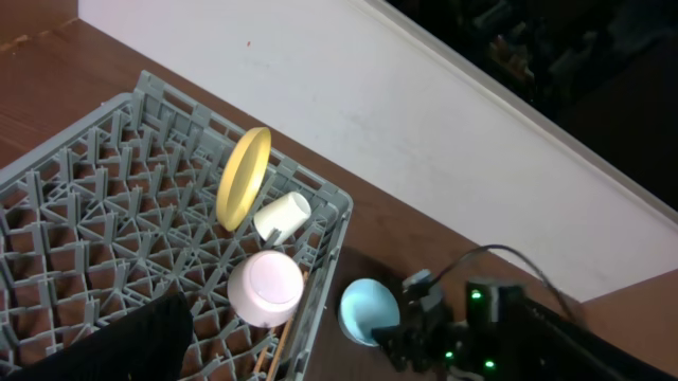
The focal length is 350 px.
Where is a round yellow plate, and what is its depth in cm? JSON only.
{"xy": [248, 160], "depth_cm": 55.8}
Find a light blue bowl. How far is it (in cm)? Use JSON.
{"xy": [368, 308], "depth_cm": 67.5}
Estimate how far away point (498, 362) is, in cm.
41.0
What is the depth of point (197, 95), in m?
0.799
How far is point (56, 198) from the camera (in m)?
0.509
